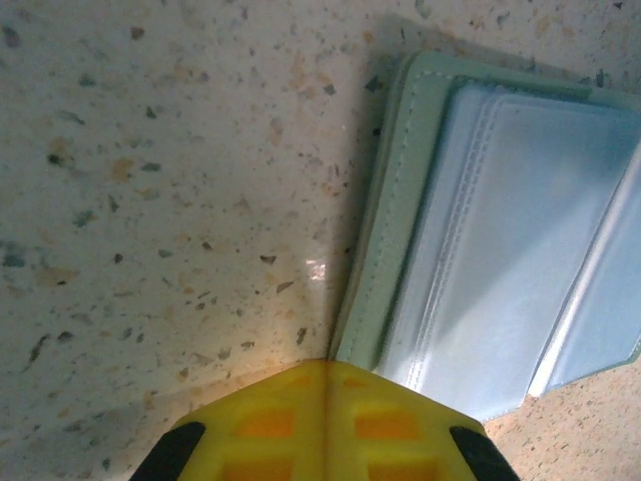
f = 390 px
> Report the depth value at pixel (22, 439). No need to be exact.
Approx. 0.07 m.
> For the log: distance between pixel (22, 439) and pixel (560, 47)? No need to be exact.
Approx. 0.13 m.
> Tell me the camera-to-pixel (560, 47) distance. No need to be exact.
Approx. 0.09 m.
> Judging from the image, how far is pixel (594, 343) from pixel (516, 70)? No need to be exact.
Approx. 0.11 m.
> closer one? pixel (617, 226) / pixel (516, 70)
Pixel (516, 70).
